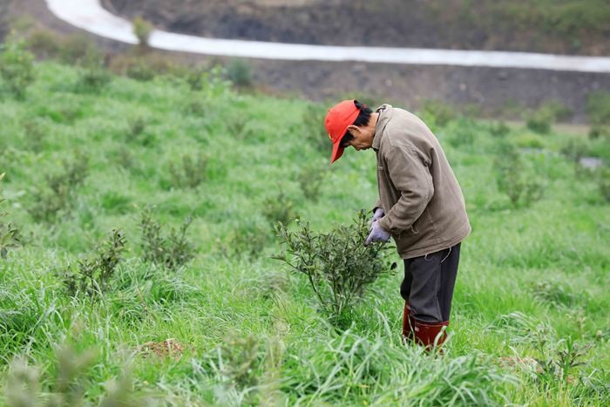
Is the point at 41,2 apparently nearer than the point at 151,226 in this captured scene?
No

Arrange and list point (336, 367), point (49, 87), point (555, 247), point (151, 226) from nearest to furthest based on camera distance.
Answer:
point (336, 367) < point (151, 226) < point (555, 247) < point (49, 87)

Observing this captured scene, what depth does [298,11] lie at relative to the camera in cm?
6669

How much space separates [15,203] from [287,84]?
134ft

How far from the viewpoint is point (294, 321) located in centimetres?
794

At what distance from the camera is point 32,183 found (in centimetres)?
1700

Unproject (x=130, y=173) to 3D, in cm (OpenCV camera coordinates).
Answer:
(-233, -40, 1864)

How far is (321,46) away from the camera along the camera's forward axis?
64.3 metres

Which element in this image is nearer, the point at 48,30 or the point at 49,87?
the point at 49,87

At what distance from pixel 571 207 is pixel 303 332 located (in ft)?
41.9

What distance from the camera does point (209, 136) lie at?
22312mm

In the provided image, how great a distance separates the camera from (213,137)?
22328 mm

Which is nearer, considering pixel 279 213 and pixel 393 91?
pixel 279 213

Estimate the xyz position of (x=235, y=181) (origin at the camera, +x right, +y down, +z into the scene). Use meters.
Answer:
(-0.92, -0.29, 18.66)

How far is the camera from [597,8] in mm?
64500

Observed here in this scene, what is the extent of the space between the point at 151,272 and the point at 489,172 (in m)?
14.0

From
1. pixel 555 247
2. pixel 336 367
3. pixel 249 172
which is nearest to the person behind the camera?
pixel 336 367

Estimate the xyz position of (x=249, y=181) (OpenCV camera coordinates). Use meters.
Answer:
(-0.74, -0.29, 18.72)

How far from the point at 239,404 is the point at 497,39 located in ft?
199

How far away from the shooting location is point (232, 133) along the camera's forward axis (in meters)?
22.9

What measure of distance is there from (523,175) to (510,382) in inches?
681

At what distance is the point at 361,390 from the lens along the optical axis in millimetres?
6207

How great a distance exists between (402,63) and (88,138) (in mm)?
40148
